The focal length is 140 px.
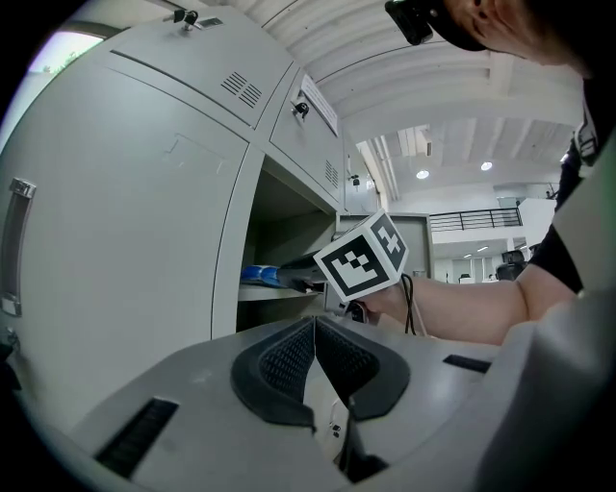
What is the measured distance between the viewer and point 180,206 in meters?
0.11

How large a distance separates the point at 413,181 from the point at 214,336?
7.47 metres

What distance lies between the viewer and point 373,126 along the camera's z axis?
1.18 meters

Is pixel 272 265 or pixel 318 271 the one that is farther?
pixel 272 265

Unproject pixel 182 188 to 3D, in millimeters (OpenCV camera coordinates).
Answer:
(-127, -57, 112)

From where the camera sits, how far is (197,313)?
11.9 centimetres

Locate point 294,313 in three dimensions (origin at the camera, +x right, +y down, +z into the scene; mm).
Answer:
(-51, 214, 431)

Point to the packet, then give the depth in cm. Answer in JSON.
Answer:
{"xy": [259, 275], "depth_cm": 28.3}

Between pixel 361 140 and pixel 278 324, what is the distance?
192.4 cm

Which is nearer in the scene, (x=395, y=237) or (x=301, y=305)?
(x=395, y=237)

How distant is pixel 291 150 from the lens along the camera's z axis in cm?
24.9

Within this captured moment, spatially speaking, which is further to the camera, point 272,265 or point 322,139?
point 272,265

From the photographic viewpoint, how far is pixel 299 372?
8.0cm

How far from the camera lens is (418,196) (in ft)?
17.98

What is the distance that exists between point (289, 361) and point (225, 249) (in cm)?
13.2

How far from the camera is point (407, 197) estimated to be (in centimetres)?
577.8

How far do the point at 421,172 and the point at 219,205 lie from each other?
718.5cm

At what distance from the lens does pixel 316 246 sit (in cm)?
43.4
